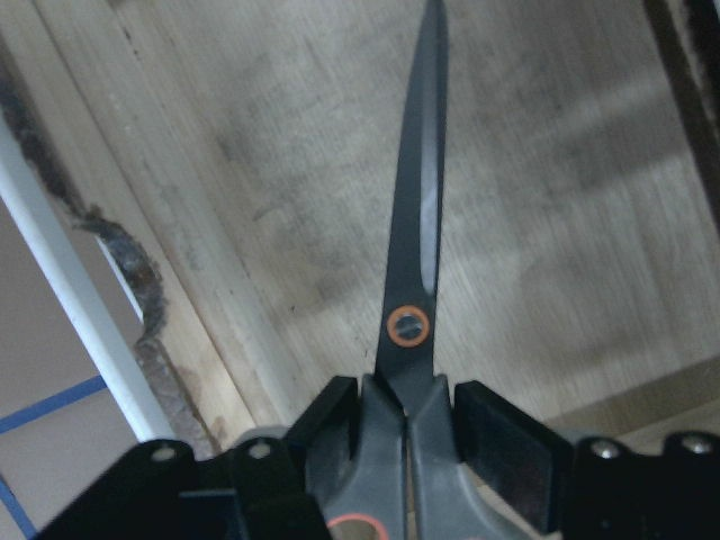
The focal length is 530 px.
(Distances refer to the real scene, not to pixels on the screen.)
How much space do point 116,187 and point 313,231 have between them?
0.08 m

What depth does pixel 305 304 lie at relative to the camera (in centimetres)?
22.6

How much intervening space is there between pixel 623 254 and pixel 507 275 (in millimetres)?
47

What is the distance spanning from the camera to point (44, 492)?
0.36m

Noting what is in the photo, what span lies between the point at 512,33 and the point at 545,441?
0.512 ft

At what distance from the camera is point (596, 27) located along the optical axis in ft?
0.65

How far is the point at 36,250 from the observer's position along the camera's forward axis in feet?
0.62

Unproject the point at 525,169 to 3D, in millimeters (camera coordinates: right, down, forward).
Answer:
(62, -39, 209)

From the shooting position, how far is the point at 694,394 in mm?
225

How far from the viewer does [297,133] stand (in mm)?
212

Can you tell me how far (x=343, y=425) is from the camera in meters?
0.13

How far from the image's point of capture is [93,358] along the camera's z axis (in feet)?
0.65

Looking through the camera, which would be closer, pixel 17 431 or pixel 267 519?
pixel 267 519

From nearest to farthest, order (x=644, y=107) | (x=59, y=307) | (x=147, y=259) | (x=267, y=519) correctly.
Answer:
(x=267, y=519), (x=147, y=259), (x=644, y=107), (x=59, y=307)

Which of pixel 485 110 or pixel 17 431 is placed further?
pixel 17 431

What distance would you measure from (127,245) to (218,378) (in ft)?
0.18

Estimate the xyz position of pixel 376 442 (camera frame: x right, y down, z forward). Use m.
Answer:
(0.002, 0.044, 0.133)

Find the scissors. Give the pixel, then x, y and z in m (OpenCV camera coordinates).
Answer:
(415,271), at (0.012, 0.001, 0.133)
